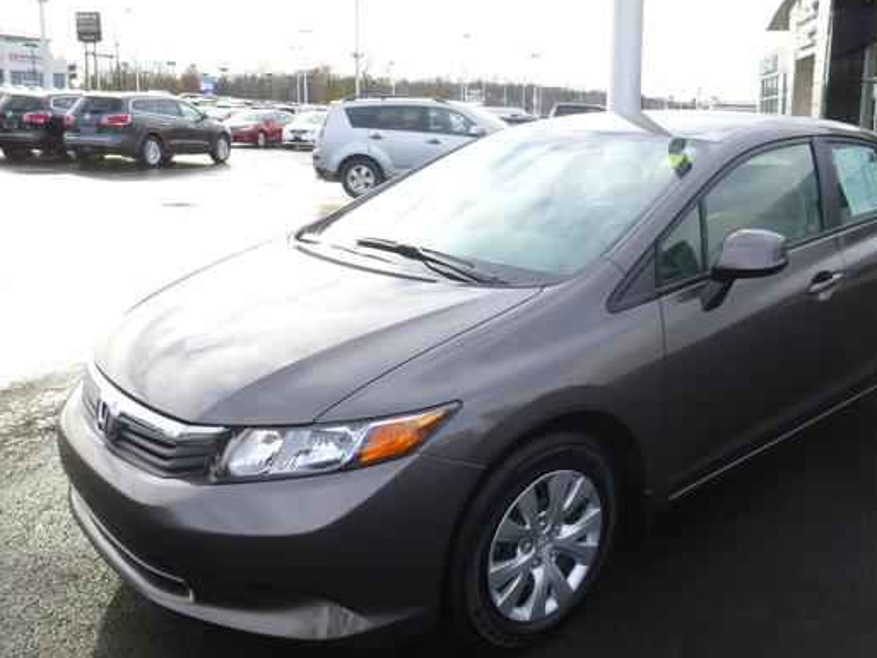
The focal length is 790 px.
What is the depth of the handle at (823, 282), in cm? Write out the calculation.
Opposite edges: (808, 286), (844, 278)
True size ~ 13.1 cm
Apparent size = sqrt((844 - 808)**2 + (286 - 278)**2) = 37 px
Distance = focal length * true size / apparent size = 790 * 13.1 / 37 = 279.7 cm
